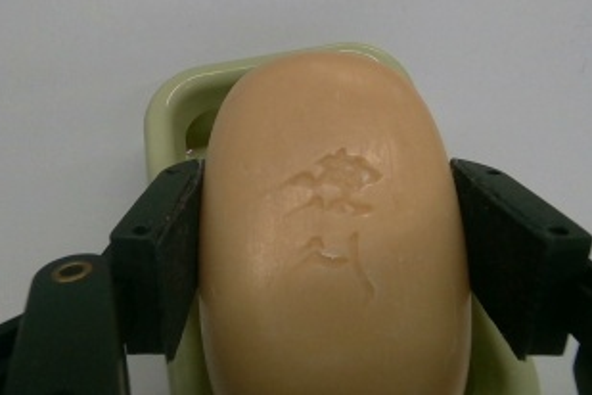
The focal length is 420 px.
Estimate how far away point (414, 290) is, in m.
0.075
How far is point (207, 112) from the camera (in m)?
0.138
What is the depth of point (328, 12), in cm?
18.7
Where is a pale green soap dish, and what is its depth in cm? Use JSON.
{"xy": [182, 108], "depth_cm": 13.1}
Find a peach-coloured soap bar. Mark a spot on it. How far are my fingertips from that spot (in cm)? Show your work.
Where the fingertips would meet: at (319, 192), depth ≈ 11.4 cm
Peach-coloured soap bar: at (336, 286), depth ≈ 7.3 cm
Ahead = object depth - fingertip depth = 7.3 - 11.4 = -4.1 cm
Right of the fingertips ≈ 0.0 cm
Down from the fingertips ≈ 1.4 cm
Distance = √(ahead² + right² + down²) = √((-4.1)² + 0.0² + 1.4²) = 4.3 cm
